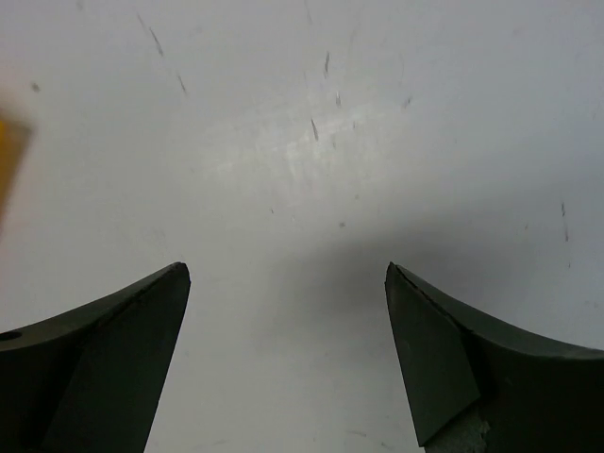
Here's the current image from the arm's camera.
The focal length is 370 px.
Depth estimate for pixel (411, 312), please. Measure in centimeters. 12 centimeters
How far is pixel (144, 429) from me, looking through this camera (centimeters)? 11 centimeters
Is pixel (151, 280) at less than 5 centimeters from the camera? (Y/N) N
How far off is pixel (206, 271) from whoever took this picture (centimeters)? 29 centimeters
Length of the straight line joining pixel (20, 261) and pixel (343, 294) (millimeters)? 281 millimeters
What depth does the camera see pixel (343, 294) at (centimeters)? 27 centimeters
